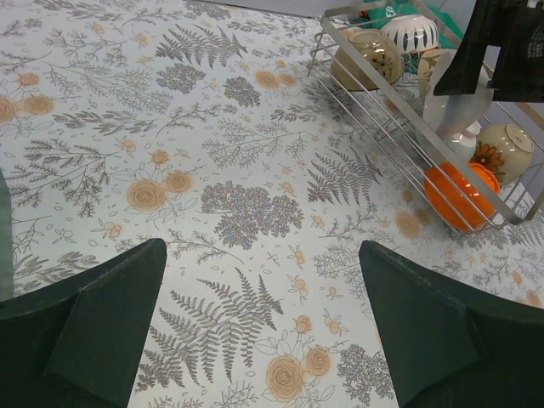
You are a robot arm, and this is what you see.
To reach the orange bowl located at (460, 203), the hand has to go right.
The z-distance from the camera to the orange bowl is 18.3 inches.
